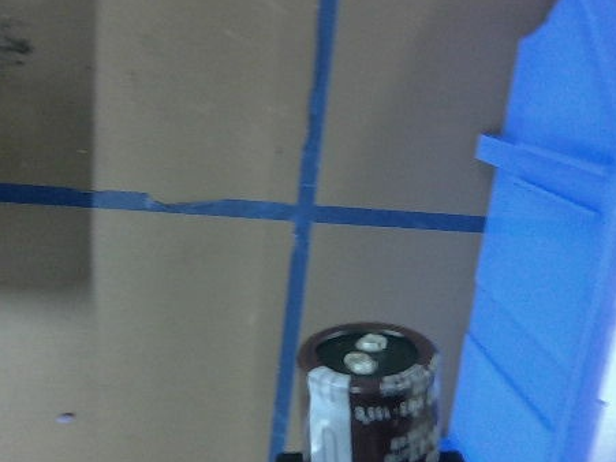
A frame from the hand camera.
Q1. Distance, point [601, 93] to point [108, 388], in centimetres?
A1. 29.1 centimetres

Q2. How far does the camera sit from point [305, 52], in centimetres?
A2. 32.2 centimetres

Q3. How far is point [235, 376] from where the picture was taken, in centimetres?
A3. 36.2 centimetres

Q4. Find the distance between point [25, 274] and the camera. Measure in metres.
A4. 0.331 metres

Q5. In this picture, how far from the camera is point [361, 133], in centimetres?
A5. 33.5 centimetres

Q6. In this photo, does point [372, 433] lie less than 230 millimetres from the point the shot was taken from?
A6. Yes

